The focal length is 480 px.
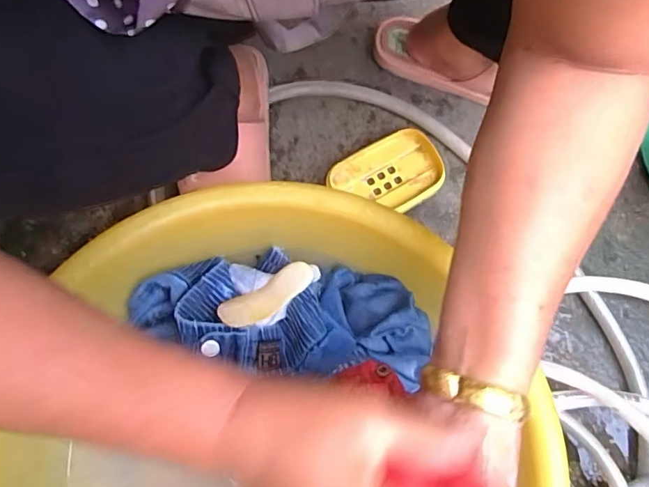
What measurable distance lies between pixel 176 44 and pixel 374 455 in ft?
0.748

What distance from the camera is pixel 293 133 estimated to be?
2.078 ft

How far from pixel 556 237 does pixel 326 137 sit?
404mm

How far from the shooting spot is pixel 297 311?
462 millimetres

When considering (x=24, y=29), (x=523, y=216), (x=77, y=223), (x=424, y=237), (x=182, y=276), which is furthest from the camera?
(x=77, y=223)

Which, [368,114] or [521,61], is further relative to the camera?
[368,114]

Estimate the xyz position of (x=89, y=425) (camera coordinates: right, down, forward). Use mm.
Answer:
(-114, 89, 234)

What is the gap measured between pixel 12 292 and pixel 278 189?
0.245m

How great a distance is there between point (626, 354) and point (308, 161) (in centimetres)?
45.2

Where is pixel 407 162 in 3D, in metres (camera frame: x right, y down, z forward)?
(0.106, -0.103, 0.623)

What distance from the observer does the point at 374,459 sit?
230 millimetres

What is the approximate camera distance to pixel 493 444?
0.269 meters

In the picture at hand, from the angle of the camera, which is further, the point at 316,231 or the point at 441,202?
the point at 441,202

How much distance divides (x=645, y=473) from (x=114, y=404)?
1.925 feet

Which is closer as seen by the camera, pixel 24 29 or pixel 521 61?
pixel 24 29

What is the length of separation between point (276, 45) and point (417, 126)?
318 millimetres

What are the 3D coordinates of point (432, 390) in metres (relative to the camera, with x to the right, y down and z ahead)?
(0.066, 0.091, 0.295)

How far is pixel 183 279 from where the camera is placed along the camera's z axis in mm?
476

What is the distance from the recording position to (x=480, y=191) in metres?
0.299

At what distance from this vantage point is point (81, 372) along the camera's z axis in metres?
0.236

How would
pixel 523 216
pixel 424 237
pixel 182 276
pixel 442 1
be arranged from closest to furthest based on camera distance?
pixel 523 216 → pixel 424 237 → pixel 182 276 → pixel 442 1

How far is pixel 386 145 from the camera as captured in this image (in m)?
0.627

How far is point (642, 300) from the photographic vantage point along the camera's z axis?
59.9 centimetres
